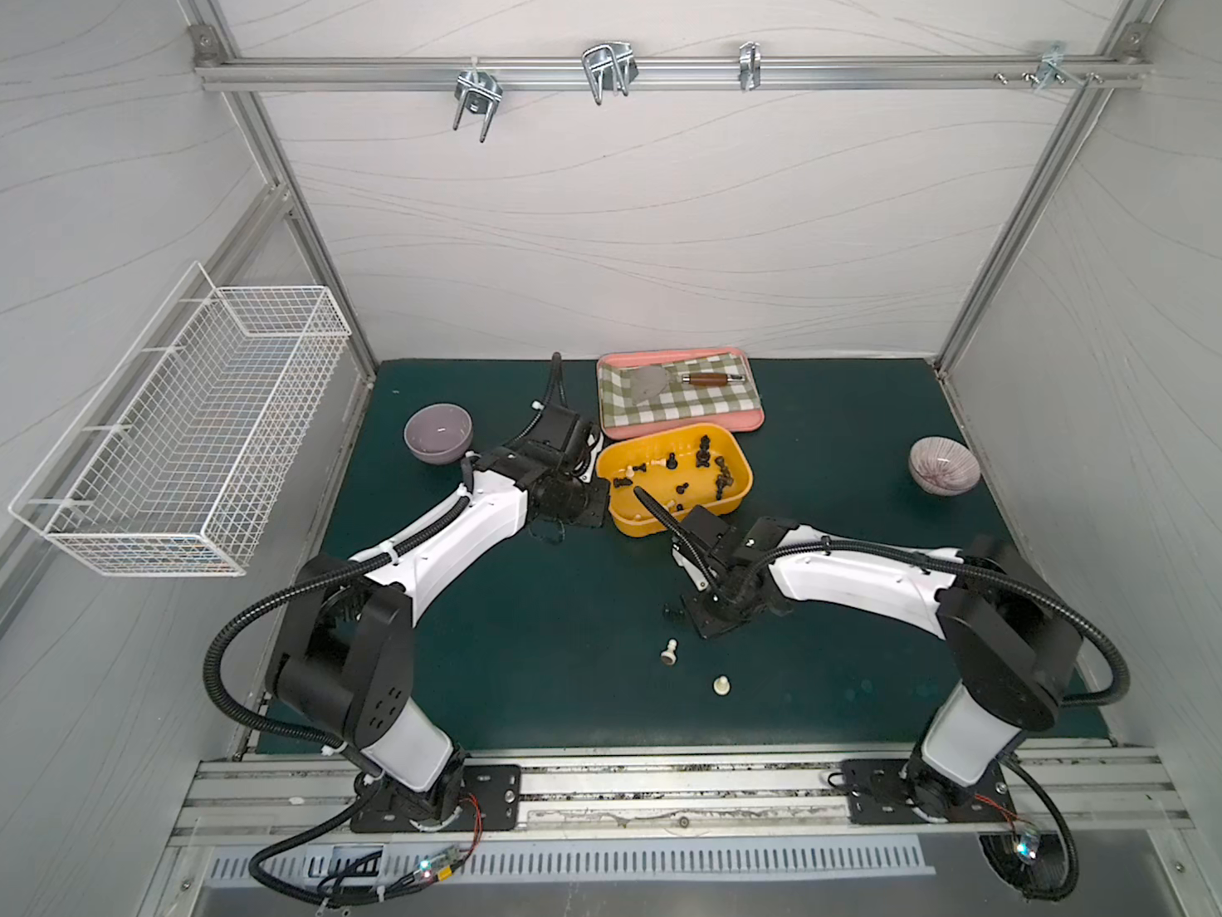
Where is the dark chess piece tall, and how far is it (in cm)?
(724, 478), 105.1 cm
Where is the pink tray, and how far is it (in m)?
(638, 394), 1.176 m
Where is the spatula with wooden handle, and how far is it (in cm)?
(646, 381), 119.2 cm
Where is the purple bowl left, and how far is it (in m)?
(440, 433), 1.078 m
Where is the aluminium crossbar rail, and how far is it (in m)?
(213, 73), 0.781 m
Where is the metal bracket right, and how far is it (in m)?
(1053, 66), 0.778 m
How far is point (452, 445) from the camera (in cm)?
102.4
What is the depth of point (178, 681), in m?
0.751
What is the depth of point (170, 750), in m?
0.722
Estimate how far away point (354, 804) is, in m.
0.606
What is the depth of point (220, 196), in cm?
83.4
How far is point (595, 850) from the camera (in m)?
0.719
